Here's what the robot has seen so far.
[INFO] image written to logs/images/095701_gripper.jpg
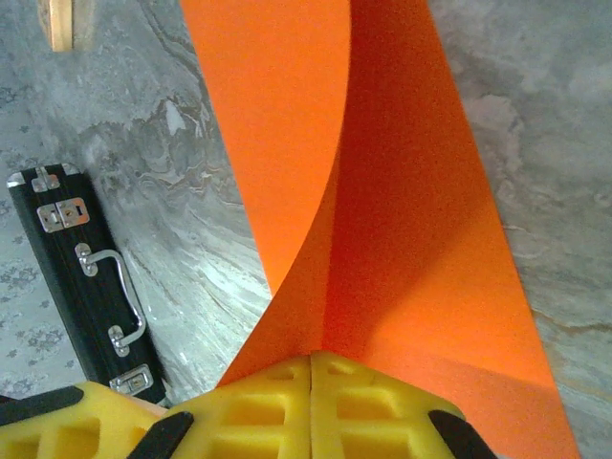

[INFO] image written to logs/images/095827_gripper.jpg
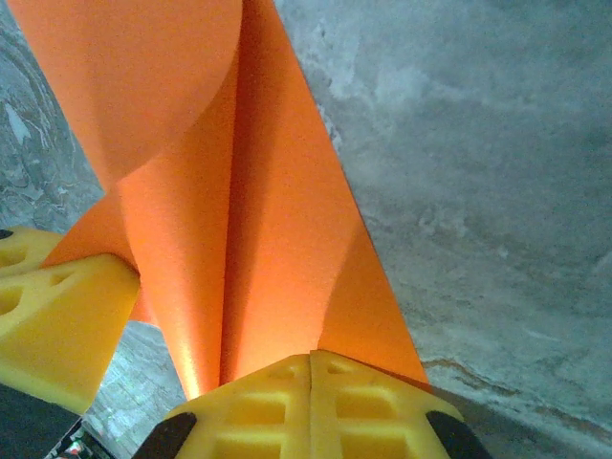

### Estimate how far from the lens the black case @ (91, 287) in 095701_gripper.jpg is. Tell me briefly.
The black case @ (91, 287) in 095701_gripper.jpg sits about 388 millimeters away.

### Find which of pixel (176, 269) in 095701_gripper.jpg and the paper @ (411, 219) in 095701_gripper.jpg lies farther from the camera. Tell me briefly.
Looks like pixel (176, 269) in 095701_gripper.jpg.

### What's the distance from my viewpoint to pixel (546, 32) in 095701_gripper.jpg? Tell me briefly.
Pixel (546, 32) in 095701_gripper.jpg sits about 68 millimeters away.

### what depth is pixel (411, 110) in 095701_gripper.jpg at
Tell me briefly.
Estimated at 92 millimeters.

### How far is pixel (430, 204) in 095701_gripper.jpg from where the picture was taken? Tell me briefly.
Approximately 95 millimeters.

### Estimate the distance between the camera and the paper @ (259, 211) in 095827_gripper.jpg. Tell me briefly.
About 81 millimeters from the camera.

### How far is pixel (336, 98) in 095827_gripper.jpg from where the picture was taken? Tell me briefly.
About 61 millimeters.

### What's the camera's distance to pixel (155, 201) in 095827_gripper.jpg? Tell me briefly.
About 82 millimeters from the camera.

